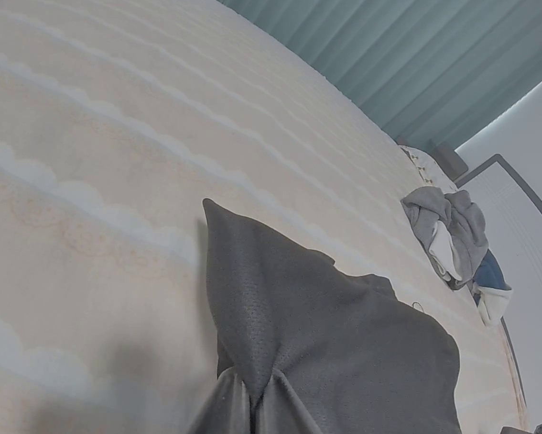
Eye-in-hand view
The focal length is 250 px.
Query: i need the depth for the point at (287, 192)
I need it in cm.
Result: 22.8 cm
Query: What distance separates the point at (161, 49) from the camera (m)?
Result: 0.253 m
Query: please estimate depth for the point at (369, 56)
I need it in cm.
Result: 125.6 cm
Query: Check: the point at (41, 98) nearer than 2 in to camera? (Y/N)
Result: N
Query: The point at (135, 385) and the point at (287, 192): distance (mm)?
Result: 189 mm
